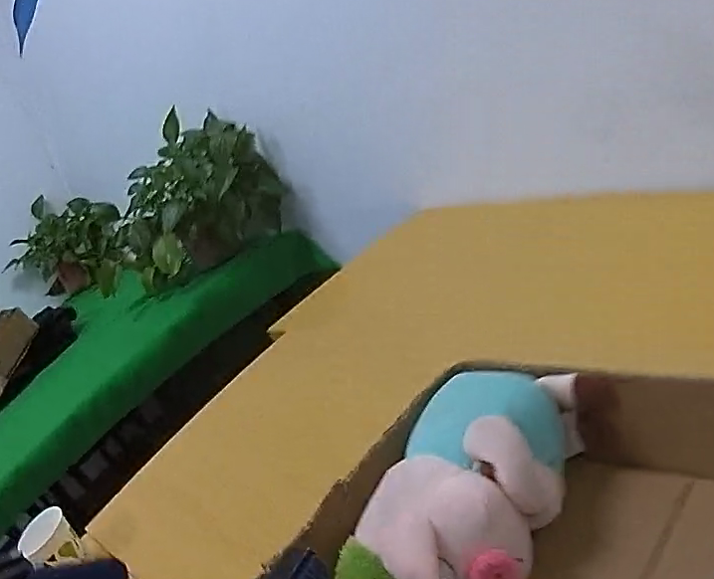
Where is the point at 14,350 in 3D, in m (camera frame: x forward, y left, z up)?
(1.402, 0.896, -0.111)

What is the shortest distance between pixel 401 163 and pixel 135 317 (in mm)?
735

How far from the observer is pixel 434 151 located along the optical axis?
105.5cm

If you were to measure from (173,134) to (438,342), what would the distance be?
3.210 feet

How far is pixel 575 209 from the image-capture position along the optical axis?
2.809ft

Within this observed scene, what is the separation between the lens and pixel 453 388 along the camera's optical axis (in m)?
0.392

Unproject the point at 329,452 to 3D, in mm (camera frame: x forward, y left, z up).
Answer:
(566, 29, -151)

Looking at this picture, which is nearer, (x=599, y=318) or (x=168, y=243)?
(x=599, y=318)

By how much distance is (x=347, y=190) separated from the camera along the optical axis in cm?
125.2

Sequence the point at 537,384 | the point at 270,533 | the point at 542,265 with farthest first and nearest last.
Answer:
the point at 542,265 → the point at 270,533 → the point at 537,384

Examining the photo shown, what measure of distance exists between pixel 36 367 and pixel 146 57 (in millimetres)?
819

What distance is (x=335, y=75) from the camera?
111.1cm

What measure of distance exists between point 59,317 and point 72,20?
0.894 m

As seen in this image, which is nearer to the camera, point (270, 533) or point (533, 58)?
point (270, 533)

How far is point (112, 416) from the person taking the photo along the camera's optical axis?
109.1 centimetres

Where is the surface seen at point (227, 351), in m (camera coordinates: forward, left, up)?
(1.324, 0.286, -0.126)

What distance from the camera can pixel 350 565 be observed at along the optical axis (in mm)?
330

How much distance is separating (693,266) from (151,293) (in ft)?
3.966

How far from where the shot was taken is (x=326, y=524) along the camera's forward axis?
36.4 cm

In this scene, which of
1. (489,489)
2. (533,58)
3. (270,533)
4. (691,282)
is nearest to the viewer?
(489,489)

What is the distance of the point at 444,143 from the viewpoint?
103.0 centimetres

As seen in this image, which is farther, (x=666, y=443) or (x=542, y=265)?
(x=542, y=265)

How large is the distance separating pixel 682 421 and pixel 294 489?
1.132 ft
